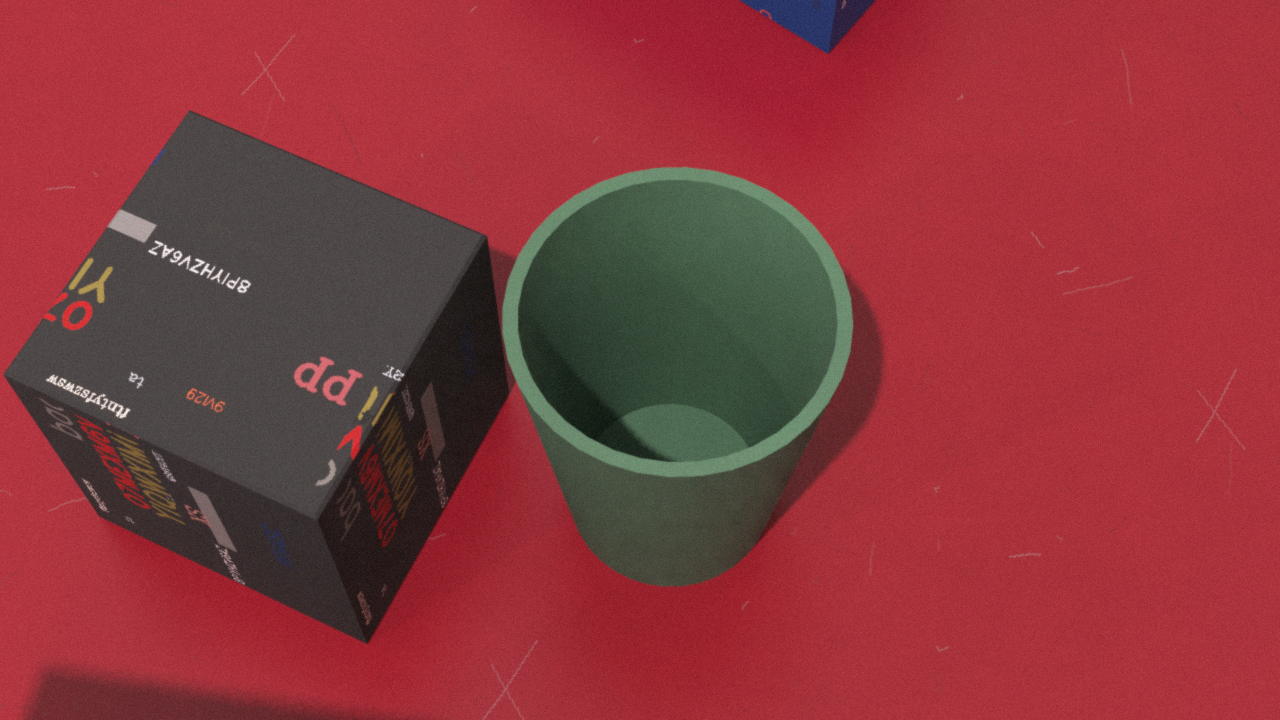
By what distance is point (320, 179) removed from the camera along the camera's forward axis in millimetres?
392

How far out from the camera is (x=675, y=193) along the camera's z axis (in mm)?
382

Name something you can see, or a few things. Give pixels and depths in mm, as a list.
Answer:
- box (271,371): 372 mm

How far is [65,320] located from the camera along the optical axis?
14.84 inches

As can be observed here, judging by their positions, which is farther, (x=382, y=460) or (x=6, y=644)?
(x=6, y=644)

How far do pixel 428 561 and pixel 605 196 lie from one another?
10.6cm

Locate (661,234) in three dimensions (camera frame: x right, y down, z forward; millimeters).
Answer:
(4, -26, 394)

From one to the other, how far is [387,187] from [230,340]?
114mm

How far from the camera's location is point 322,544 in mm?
371

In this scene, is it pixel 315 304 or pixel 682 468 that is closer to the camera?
pixel 682 468

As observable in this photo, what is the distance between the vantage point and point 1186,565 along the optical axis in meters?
0.43

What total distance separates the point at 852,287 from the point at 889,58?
0.07 m

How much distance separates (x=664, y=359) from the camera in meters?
0.43

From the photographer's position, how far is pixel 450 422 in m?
0.42

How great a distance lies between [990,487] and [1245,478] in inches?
2.38

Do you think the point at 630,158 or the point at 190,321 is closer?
the point at 190,321

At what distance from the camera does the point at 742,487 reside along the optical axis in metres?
0.37

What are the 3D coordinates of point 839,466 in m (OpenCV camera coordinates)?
(0.047, 0.025, 0.446)
